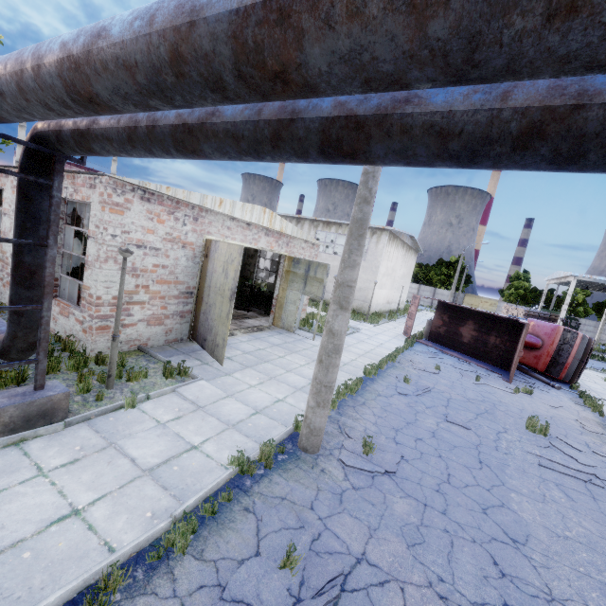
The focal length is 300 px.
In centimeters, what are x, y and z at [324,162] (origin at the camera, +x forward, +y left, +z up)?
(270, -19, 125)

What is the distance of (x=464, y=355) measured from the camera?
19.0m

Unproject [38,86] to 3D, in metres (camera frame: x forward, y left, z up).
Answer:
(2.64, 2.31, 1.89)

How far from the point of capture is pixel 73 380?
729 cm

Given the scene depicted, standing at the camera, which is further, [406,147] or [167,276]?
[167,276]

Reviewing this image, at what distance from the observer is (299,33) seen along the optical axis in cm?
138

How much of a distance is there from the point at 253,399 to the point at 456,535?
5172 mm

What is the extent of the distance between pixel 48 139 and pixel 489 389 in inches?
641

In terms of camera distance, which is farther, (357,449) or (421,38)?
(357,449)

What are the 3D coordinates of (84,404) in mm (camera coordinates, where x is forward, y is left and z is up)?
(6441, 4640, -2164)

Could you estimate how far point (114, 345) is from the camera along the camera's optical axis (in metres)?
7.04

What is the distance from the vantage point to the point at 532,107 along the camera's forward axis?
174cm

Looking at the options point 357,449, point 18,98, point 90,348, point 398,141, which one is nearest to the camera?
point 398,141

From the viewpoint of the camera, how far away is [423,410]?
976 centimetres

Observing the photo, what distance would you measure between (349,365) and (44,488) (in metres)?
10.2

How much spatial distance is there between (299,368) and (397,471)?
5326 millimetres

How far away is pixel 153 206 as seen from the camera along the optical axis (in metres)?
9.18

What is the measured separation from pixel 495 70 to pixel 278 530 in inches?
212

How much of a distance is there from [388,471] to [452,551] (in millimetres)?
1679

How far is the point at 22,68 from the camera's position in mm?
2648

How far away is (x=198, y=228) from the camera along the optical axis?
35.3 ft

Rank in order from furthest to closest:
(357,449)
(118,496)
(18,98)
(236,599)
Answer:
(357,449), (118,496), (236,599), (18,98)

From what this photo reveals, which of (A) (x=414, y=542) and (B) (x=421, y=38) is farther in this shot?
(A) (x=414, y=542)
